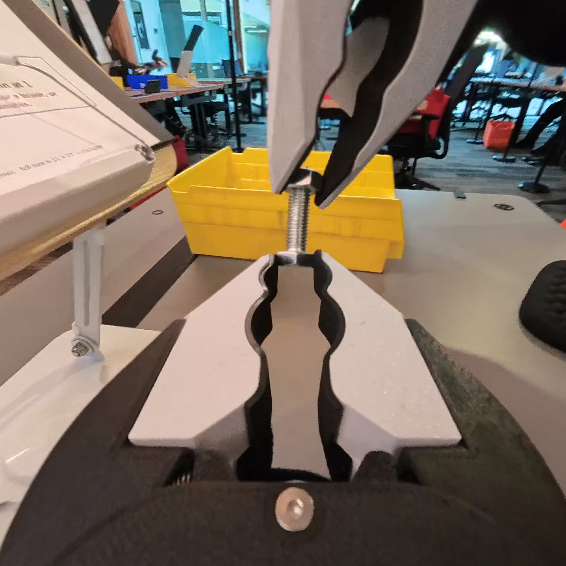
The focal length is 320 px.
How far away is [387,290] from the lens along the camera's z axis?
1.247 feet

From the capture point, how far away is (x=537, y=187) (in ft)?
8.885

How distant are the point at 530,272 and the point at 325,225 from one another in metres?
0.282

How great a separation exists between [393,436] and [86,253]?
23.4cm

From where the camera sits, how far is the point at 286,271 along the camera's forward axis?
417 mm

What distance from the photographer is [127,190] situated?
0.643 ft

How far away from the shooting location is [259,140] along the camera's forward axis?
461.9cm

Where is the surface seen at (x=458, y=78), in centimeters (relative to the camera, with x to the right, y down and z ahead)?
(119.0, -138.6, 213.2)

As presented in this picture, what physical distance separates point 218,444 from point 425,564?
0.134 feet

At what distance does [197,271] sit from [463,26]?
36.3cm

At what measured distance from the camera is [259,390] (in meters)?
0.072

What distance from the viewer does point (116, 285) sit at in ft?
1.307

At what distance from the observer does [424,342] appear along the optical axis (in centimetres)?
8.4

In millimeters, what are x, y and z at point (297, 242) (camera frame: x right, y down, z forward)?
(6, -17, 136)

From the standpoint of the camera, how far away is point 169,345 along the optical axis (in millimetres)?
86

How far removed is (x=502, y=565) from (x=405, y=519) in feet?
0.042

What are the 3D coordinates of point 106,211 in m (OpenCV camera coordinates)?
(-0.101, -0.041, 0.188)
